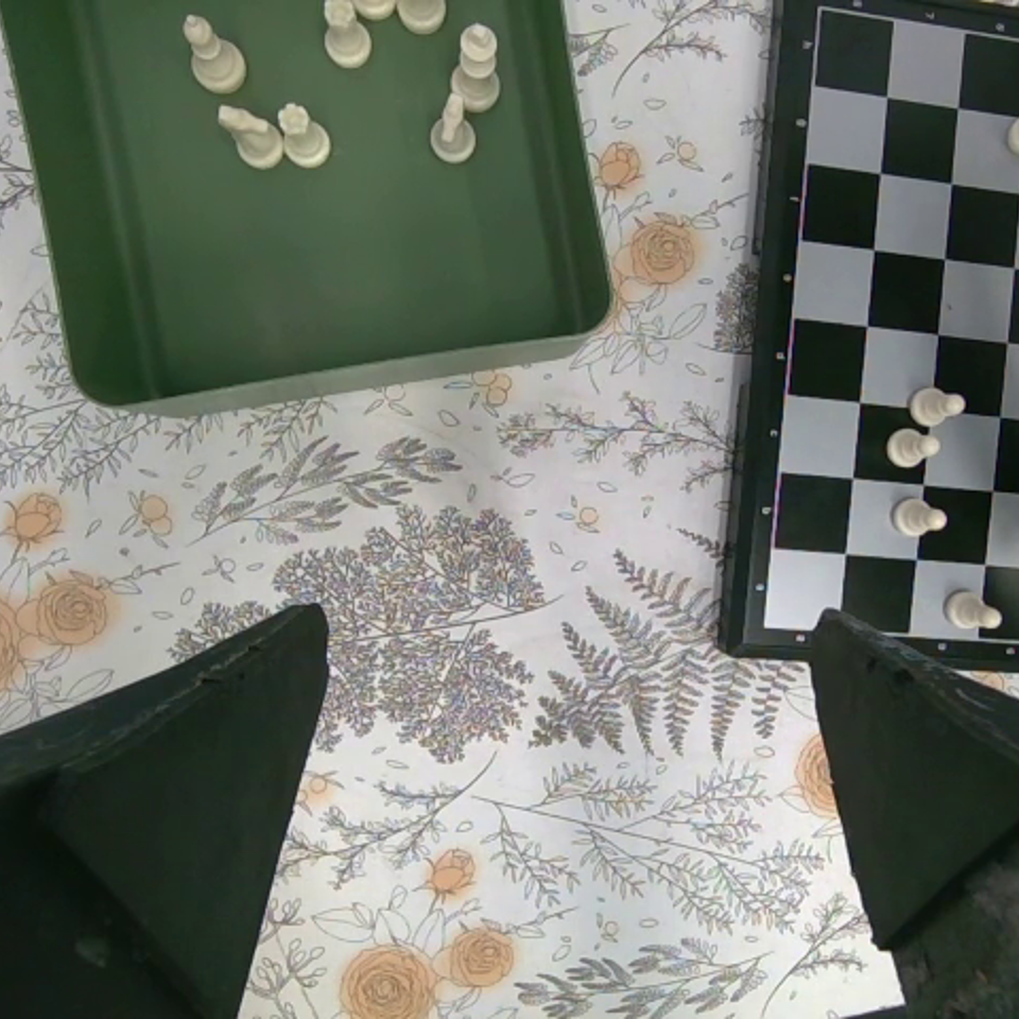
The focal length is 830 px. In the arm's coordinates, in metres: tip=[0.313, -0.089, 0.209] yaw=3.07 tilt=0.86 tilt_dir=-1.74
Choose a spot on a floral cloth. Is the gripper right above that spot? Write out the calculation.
Floral cloth: at (563, 816)
Where the gripper would land: (512, 559)
Error right in the image ~ 0.024 m
Error up in the image ~ -0.110 m
Image right, in the arm's axes = (cos(yaw), sin(yaw)) = (cos(3.07), sin(3.07)) = (-0.997, 0.072)
Image up, in the arm's axes = (-sin(yaw), cos(yaw)) = (-0.072, -0.997)
Move = error right * image right + error up * image up = 0.024 * (-0.997, 0.072) + (-0.110) * (-0.072, -0.997) = (-0.016, 0.111) m
Goal = tip + move = (0.313, -0.089) + (-0.016, 0.111) = (0.297, 0.022) m
Distance to move = sqrt((-0.016)**2 + 0.111**2) = 0.112 m
Lined up (within 0.02 m)? 0.112 >= 0.02, so no
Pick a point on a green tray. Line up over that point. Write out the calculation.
Green tray: at (223, 285)
Where the gripper would land: (512, 559)
Error right in the image ~ -0.116 m
Error up in the image ~ 0.109 m
Image right, in the arm's axes = (cos(yaw), sin(yaw)) = (cos(3.07), sin(3.07)) = (-0.997, 0.072)
Image up, in the arm's axes = (-sin(yaw), cos(yaw)) = (-0.072, -0.997)
Move = error right * image right + error up * image up = -0.116 * (-0.997, 0.072) + 0.109 * (-0.072, -0.997) = (0.108, -0.117) m
Goal = tip + move = (0.313, -0.089) + (0.108, -0.117) = (0.421, -0.206) m
Distance to move = sqrt(0.108**2 + (-0.117)**2) = 0.159 m
Lined up before moving (within 0.02 m)? 0.159 >= 0.02, so no
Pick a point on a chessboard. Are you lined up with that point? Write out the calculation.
Chessboard: at (918, 249)
Where the gripper would land: (512, 559)
Error right in the image ~ 0.167 m
Error up in the image ~ 0.132 m
Image right, in the arm's axes = (cos(yaw), sin(yaw)) = (cos(3.07), sin(3.07)) = (-0.997, 0.072)
Image up, in the arm's axes = (-sin(yaw), cos(yaw)) = (-0.072, -0.997)
Move = error right * image right + error up * image up = 0.167 * (-0.997, 0.072) + 0.132 * (-0.072, -0.997) = (-0.176, -0.120) m
Goal = tip + move = (0.313, -0.089) + (-0.176, -0.120) = (0.137, -0.209) m
Distance to move = sqrt((-0.176)**2 + (-0.120)**2) = 0.213 m
Lined up (within 0.02 m)? 0.213 >= 0.02, so no
